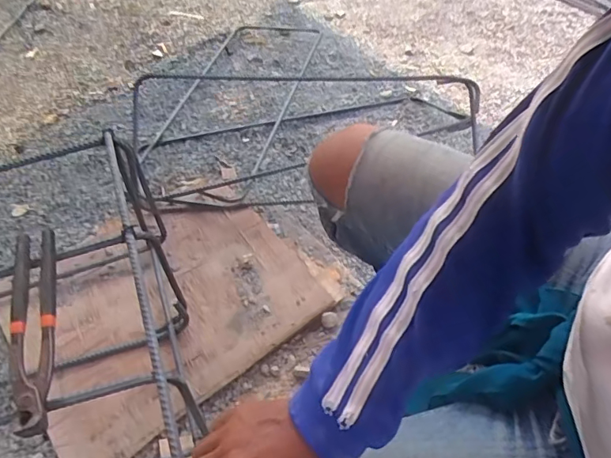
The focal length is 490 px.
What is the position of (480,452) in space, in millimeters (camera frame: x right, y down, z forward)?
(146, 186, 415)

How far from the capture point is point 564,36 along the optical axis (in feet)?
5.033

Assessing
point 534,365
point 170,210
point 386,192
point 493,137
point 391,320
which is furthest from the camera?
point 170,210

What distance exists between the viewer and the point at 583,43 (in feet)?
0.832

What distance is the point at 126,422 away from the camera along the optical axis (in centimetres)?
69.2

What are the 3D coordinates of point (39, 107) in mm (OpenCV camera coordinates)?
(-615, -281, 1126)

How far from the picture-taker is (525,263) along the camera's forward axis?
30.4cm

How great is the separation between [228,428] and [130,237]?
269 millimetres

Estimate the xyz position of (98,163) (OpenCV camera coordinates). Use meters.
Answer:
(-0.432, -0.137, 1.020)

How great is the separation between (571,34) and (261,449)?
1658mm

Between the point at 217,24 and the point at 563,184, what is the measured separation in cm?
135.3

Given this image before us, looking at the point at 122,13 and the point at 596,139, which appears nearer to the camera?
the point at 596,139

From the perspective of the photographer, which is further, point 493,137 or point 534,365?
point 534,365

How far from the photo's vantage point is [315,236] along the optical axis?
0.952 m

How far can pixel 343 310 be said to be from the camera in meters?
0.848

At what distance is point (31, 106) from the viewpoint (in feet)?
3.701

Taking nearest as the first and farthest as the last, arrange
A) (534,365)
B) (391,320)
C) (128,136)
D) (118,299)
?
(391,320) → (534,365) → (118,299) → (128,136)

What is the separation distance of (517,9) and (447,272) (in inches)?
63.59

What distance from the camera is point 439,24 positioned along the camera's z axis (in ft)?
5.058

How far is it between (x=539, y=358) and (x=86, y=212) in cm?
81.9

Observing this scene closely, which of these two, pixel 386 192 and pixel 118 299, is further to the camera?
pixel 118 299

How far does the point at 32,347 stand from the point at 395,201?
609 millimetres

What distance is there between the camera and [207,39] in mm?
1352
